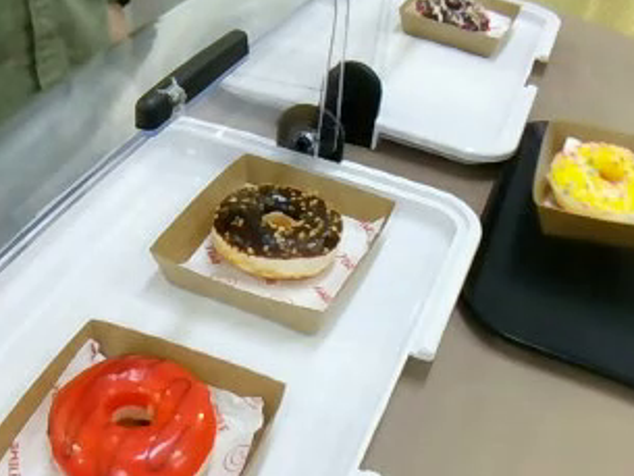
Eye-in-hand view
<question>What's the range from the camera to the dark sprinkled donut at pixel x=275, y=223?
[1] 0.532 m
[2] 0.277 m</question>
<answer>1</answer>
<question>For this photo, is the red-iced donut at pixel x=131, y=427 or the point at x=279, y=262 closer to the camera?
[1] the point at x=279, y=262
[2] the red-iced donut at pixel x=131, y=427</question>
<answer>2</answer>
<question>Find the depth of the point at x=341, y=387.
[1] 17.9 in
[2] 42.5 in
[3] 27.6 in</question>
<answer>1</answer>
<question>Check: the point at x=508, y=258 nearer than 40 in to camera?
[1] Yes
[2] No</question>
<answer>1</answer>
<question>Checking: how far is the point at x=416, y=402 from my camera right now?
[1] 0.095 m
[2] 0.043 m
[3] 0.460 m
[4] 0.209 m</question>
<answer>3</answer>
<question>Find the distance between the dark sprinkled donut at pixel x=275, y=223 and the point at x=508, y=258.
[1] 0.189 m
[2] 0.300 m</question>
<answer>1</answer>
